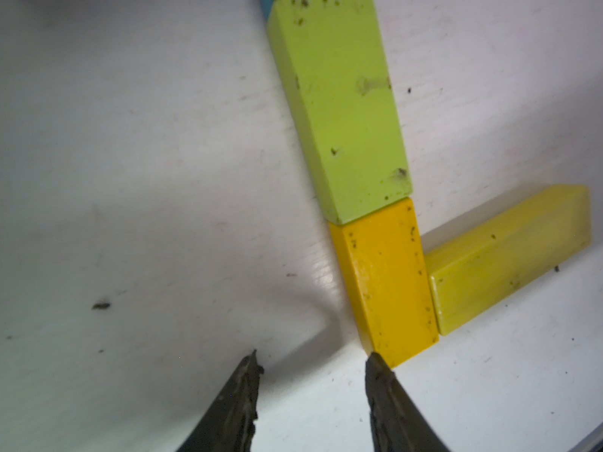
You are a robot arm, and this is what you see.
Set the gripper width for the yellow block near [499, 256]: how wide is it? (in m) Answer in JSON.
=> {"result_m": 0.031}
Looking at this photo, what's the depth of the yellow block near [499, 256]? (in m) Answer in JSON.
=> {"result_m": 0.104}
